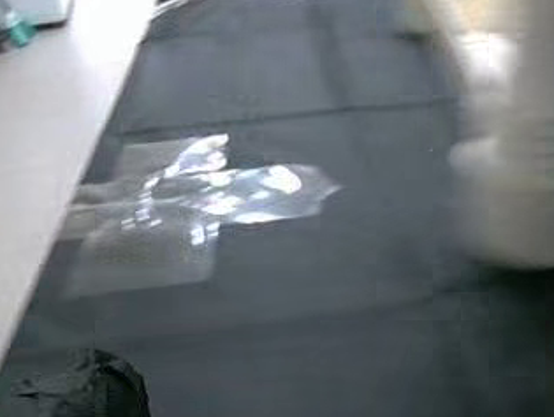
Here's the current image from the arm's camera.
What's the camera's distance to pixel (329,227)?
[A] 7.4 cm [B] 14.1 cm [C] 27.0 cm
[C]
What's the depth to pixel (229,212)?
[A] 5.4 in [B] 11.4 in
[B]
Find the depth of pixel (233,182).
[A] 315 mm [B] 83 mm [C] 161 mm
[A]
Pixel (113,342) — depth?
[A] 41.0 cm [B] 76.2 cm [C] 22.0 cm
[C]
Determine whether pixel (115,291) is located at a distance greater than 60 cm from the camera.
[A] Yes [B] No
[B]
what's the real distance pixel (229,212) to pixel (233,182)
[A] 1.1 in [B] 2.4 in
[A]
